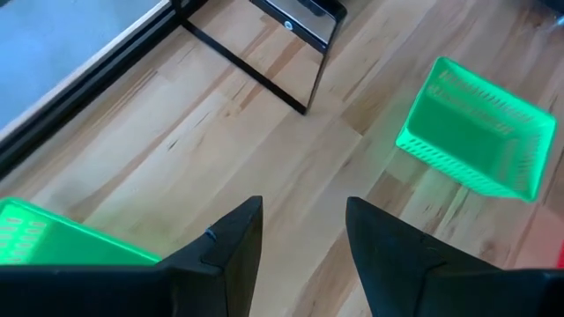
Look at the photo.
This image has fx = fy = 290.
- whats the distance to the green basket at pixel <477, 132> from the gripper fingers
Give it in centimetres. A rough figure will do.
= 36
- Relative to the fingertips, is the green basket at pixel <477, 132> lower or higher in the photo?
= higher
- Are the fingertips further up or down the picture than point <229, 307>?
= up
